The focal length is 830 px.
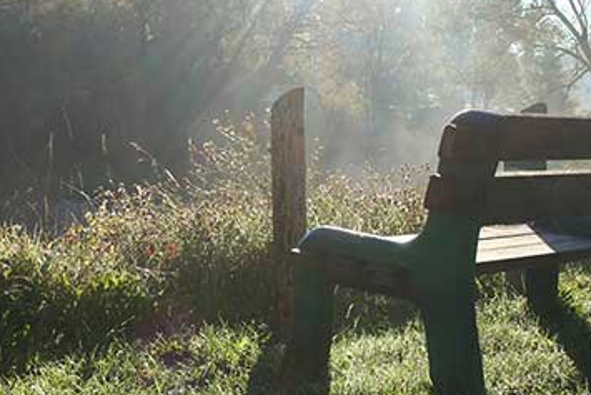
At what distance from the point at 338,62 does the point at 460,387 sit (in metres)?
38.0

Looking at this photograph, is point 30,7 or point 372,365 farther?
point 30,7

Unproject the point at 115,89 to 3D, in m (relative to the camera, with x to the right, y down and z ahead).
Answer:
(-7.37, -4.44, 33.65)

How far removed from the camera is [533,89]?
2703 centimetres

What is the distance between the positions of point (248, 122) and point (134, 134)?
963 inches

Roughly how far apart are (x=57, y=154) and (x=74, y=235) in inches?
936

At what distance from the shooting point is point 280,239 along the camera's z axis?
198 inches

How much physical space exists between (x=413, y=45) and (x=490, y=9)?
917 inches

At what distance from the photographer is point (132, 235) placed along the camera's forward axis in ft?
21.9

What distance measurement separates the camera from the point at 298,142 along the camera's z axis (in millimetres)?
5011

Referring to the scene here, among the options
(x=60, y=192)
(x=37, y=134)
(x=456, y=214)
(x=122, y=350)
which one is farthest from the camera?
(x=37, y=134)

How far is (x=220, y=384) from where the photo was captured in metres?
3.83

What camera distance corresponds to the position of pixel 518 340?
4.47 m

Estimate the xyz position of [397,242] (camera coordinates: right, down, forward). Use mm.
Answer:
(392, 174, 3276)

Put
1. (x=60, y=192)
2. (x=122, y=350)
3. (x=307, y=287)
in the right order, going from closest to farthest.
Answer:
(x=307, y=287), (x=122, y=350), (x=60, y=192)

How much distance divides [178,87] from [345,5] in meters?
9.05

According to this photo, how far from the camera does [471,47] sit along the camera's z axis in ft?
91.7

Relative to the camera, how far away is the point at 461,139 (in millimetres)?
2921

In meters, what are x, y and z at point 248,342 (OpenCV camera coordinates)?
(-0.26, 0.80, 4.60)

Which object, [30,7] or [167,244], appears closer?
[167,244]

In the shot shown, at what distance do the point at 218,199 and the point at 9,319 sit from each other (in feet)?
9.66

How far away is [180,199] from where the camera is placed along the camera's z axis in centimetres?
788

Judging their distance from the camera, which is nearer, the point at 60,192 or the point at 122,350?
the point at 122,350
